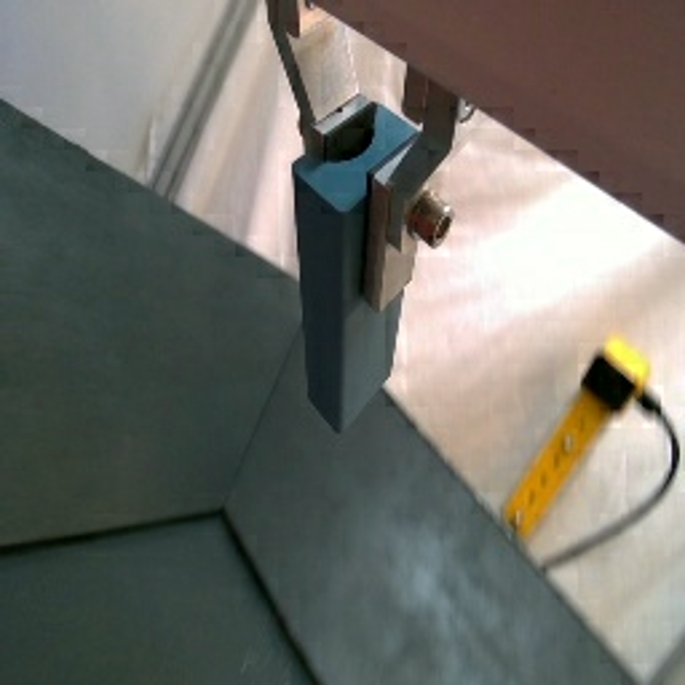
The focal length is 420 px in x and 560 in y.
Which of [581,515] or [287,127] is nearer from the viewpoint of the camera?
[581,515]

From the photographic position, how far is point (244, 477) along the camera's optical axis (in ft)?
1.364

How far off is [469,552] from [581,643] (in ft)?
0.340

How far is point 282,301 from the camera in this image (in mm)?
497

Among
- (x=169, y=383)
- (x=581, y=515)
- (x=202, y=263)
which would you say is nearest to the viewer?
(x=169, y=383)

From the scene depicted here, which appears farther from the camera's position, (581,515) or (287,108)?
(287,108)

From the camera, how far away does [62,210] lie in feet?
0.947

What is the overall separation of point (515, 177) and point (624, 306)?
0.669ft

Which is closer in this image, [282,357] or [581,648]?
[581,648]

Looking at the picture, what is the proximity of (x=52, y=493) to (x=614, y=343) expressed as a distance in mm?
486

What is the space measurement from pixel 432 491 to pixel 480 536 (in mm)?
54

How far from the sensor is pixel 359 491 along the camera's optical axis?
416mm

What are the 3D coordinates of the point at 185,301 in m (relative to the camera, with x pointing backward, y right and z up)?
(-0.374, -0.133, 0.030)

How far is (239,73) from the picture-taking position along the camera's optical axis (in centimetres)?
79.6

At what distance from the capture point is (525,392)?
0.517 meters

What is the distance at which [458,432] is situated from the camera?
538mm

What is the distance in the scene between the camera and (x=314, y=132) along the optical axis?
124 mm

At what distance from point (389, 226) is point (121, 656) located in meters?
0.262

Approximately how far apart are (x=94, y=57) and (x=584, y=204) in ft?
2.590

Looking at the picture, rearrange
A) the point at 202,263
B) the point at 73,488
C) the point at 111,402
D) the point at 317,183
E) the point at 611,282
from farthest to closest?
the point at 611,282, the point at 202,263, the point at 111,402, the point at 73,488, the point at 317,183

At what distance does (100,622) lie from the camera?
262 mm

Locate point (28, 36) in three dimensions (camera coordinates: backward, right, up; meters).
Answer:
(-0.632, -0.466, 0.353)

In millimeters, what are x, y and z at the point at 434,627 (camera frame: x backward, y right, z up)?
(-354, 85, -180)
